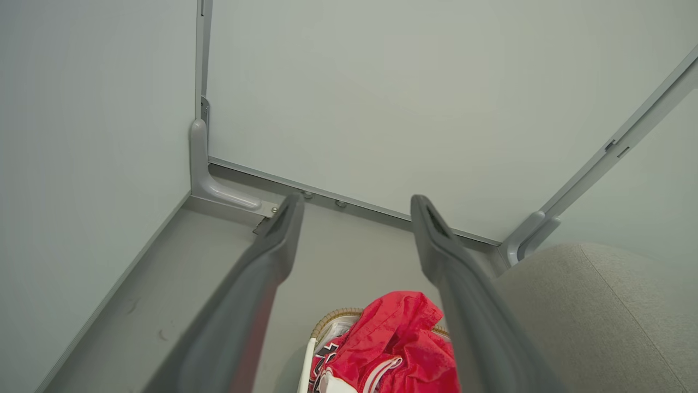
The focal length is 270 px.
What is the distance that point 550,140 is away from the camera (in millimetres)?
647

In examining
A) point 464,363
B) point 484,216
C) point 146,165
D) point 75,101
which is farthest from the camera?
point 484,216

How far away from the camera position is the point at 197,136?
0.50 meters

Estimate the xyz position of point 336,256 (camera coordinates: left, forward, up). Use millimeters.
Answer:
(33, 688, -182)

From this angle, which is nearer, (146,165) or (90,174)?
(90,174)

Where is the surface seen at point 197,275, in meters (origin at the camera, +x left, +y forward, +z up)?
(0.313, 0.533, -0.183)

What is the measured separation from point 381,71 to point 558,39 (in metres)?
0.36

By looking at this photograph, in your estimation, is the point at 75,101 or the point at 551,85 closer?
the point at 75,101

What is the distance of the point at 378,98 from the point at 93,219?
0.53 metres

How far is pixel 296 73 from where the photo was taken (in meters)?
0.56

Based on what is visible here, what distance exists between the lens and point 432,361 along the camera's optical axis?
0.40m

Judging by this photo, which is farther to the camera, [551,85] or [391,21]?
[551,85]

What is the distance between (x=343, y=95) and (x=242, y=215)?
395 millimetres

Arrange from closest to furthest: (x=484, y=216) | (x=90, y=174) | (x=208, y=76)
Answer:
1. (x=90, y=174)
2. (x=208, y=76)
3. (x=484, y=216)

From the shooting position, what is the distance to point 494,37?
0.51 meters

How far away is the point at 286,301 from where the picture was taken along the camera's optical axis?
1.829 feet

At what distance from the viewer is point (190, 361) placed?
5.0 cm

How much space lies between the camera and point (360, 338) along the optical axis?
396 mm

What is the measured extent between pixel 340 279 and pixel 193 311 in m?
0.31

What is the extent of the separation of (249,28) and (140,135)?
29.8 cm

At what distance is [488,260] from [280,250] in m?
0.98

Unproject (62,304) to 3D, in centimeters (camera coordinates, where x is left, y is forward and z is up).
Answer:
(34.4, 29.2, -14.1)

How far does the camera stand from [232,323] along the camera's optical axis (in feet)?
0.19
